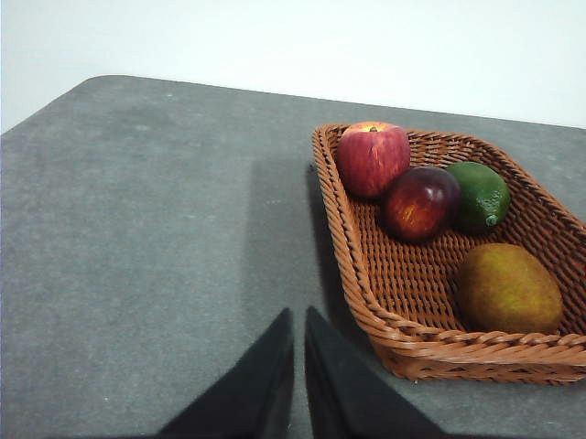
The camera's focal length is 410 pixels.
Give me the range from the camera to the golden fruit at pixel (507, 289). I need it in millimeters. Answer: 251 millimeters
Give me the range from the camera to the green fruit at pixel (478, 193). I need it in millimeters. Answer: 350 millimeters
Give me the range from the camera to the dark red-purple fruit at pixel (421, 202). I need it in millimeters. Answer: 324 millimeters
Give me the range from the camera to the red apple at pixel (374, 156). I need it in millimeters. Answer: 364 millimeters
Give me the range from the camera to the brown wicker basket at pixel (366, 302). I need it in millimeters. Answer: 212 millimeters
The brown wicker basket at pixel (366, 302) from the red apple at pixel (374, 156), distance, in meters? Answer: 0.183 meters
